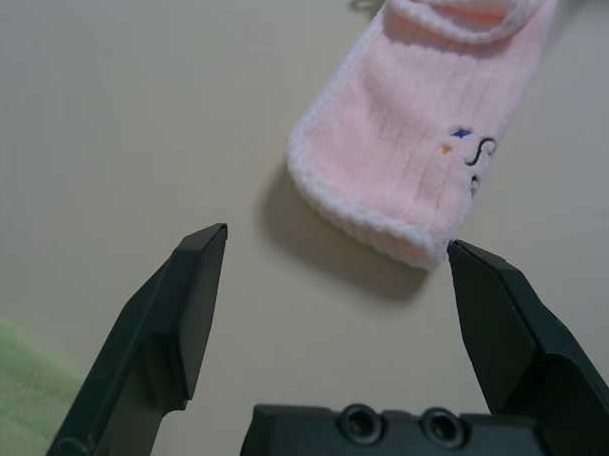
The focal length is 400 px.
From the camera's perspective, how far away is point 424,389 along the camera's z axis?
0.18m

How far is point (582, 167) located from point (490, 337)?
0.594 feet

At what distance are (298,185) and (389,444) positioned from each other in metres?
0.15

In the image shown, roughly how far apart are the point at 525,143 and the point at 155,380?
236 mm

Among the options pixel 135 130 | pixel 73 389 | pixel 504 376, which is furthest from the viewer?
pixel 135 130

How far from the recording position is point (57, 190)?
0.23m

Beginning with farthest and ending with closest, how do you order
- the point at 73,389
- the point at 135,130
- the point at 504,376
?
the point at 135,130
the point at 73,389
the point at 504,376

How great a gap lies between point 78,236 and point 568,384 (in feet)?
0.74

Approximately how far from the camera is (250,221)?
0.718 feet

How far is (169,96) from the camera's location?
10.31 inches

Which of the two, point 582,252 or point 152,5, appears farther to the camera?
point 152,5

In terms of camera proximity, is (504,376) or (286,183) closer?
(504,376)

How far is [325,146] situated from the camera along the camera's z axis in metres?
0.22

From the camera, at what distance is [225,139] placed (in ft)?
0.80

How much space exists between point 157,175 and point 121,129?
0.151 ft

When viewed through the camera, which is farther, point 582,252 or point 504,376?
point 582,252

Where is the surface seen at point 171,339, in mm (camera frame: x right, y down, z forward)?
(-26, 22, 78)

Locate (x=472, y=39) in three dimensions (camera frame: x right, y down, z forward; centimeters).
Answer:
(11.2, -12.6, 26.1)

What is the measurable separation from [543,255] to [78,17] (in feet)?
1.16

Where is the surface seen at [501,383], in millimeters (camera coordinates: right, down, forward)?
(45, 36, 90)

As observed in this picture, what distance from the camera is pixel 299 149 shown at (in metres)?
0.21

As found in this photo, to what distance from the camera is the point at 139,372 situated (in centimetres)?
7.4

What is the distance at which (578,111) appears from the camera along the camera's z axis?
0.796 ft
